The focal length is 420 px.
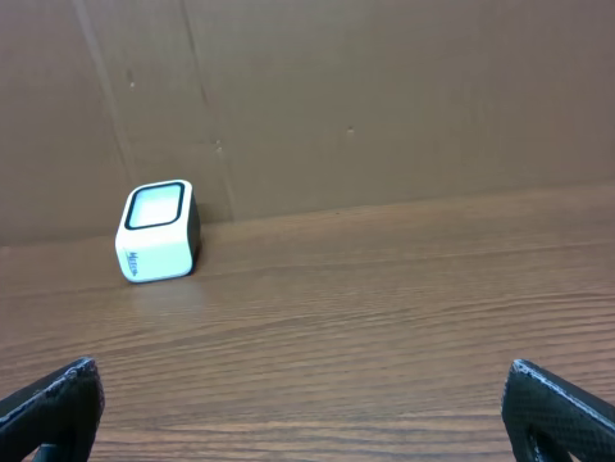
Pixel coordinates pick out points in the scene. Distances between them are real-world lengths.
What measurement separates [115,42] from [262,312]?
42.8 cm

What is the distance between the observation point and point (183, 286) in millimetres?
499

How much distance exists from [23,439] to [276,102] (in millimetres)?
563

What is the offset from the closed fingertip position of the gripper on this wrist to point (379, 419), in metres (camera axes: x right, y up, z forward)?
(0.053, -0.099, 0.201)

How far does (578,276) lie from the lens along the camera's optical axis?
0.41 m

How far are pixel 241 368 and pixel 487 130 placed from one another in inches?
18.40

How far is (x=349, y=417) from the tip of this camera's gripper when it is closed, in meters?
0.23

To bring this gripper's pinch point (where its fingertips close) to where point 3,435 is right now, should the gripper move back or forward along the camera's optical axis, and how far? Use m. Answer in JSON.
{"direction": "back", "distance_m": 0.031}

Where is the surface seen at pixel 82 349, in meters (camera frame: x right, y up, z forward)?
(-0.228, -0.120, 0.414)

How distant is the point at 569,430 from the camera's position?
73 millimetres

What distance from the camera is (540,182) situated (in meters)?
0.62

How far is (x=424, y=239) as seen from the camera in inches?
20.55

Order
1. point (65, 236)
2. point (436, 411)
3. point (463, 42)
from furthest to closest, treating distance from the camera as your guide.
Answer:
point (65, 236) → point (463, 42) → point (436, 411)

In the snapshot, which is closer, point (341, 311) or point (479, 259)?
point (341, 311)

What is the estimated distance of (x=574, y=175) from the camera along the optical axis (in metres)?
0.61

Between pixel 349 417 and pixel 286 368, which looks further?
pixel 286 368

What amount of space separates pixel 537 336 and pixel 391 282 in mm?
145

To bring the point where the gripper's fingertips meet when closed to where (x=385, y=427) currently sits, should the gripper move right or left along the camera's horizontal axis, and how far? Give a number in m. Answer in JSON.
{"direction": "right", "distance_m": 0.055}

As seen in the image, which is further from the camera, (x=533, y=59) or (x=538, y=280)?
(x=533, y=59)

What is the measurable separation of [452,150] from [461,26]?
164 mm

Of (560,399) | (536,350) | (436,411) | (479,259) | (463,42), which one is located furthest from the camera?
(463,42)

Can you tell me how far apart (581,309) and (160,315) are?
41.1 cm

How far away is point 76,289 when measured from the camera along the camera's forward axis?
20.86 inches

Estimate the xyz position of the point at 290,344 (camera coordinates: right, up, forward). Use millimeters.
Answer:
(-16, -103, 380)

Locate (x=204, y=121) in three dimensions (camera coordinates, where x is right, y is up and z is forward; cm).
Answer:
(-15.2, 16.1, 60.5)

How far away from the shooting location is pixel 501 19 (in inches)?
20.82

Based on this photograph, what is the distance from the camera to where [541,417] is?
0.266 ft
